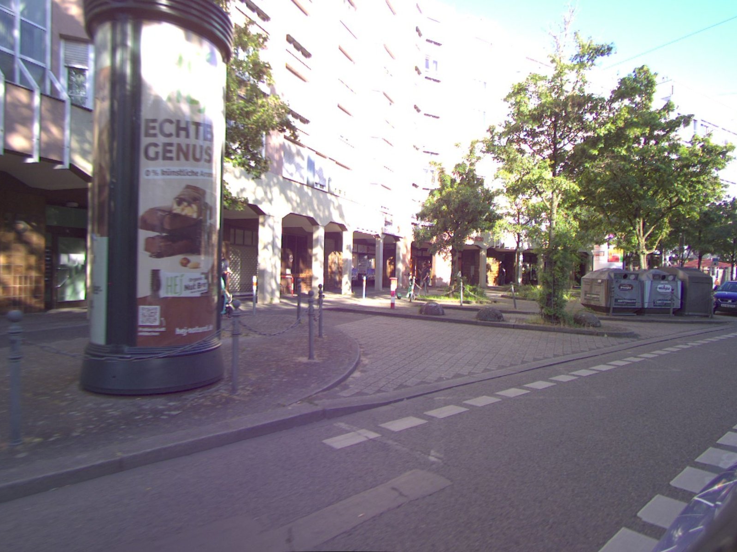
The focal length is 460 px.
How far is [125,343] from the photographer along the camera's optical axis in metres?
4.77

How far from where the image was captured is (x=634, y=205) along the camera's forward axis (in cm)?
1930

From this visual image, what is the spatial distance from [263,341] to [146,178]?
4109mm

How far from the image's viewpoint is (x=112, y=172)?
4.82m

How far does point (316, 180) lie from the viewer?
65.6 feet

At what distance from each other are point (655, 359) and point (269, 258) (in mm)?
12113

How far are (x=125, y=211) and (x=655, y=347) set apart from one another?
1067cm

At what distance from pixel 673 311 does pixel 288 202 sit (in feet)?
48.6

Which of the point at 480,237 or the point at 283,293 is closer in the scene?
the point at 283,293

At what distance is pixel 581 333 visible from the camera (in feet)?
38.8

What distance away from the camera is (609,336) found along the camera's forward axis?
11524 mm

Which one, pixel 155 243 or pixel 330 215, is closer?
pixel 155 243

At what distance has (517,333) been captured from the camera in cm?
1129

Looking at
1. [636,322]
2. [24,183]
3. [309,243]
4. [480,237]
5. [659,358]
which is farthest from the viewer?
[480,237]

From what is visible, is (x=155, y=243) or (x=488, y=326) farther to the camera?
(x=488, y=326)

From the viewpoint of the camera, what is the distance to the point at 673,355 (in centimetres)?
906

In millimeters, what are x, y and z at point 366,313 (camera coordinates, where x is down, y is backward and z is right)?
(1119, -14294, -76)

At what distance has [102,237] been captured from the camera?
4.90m

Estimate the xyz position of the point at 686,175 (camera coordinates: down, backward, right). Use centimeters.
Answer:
(-366, -1795, 1194)

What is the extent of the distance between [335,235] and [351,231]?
1.08m

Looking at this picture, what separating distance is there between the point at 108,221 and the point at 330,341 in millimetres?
4554

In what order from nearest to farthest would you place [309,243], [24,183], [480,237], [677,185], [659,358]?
[659,358] → [24,183] → [677,185] → [309,243] → [480,237]

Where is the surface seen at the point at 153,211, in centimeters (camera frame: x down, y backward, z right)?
(-68, -485, -235)
